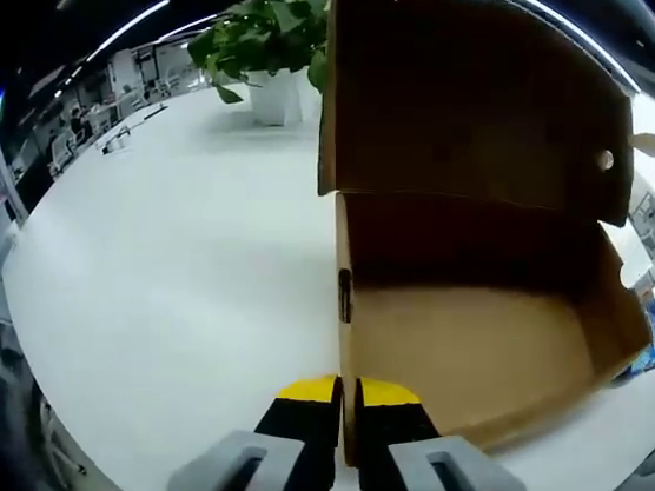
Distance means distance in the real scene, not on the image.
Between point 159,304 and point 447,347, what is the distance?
269mm

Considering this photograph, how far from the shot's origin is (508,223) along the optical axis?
175 millimetres

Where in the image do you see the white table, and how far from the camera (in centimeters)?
(161, 285), 21.9 centimeters

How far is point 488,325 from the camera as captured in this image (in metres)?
0.17

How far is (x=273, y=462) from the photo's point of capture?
0.146 feet

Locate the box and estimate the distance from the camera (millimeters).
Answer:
(468,344), 166 millimeters

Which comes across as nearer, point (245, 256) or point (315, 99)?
point (245, 256)

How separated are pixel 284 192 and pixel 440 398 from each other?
28.2 centimetres

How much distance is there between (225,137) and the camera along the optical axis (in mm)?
451

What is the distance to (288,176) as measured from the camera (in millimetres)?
337

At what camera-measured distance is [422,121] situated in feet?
0.48

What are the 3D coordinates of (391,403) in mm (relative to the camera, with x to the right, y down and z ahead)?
(22, 56, 73)

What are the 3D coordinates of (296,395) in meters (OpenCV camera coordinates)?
(-0.013, 0.057, 0.083)

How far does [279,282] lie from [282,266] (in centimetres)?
1.7

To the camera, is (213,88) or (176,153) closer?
(176,153)

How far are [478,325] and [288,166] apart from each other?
0.32 m

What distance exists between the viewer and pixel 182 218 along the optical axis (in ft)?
0.94

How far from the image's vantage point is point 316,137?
426 mm

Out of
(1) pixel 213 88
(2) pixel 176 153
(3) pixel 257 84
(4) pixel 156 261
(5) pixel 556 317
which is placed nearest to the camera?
(5) pixel 556 317
